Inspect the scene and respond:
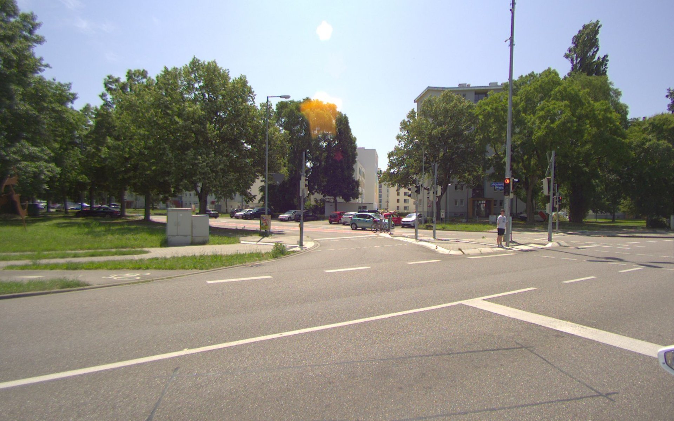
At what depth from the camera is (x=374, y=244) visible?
16.1m

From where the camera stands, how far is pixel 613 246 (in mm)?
15517

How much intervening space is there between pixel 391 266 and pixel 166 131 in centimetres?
2077

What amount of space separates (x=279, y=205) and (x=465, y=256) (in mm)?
60793

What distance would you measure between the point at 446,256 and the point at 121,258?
1024cm

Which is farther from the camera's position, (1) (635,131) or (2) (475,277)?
(1) (635,131)

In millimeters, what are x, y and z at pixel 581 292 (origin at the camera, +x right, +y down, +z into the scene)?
(4595, 1447, 6559)

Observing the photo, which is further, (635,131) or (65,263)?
(635,131)

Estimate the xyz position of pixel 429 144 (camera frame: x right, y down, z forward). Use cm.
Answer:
(1174, -861, 4511)

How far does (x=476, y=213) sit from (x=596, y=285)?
57785mm

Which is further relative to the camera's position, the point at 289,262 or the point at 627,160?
the point at 627,160

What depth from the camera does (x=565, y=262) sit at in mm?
10506

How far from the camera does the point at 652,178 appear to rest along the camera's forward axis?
116ft

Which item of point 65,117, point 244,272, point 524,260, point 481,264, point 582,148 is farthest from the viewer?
point 582,148

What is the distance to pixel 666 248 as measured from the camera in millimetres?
14491

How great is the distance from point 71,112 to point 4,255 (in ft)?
99.9

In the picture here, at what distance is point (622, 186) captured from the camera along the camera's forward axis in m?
37.4

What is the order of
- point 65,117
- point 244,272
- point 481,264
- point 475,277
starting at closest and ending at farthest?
point 475,277, point 244,272, point 481,264, point 65,117

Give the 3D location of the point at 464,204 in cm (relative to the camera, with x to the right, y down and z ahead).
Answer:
(2288, -146, 6333)

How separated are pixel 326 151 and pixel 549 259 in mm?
54150

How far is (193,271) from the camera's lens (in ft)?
28.5

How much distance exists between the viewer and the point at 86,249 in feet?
40.4

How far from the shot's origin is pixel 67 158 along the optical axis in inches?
1468
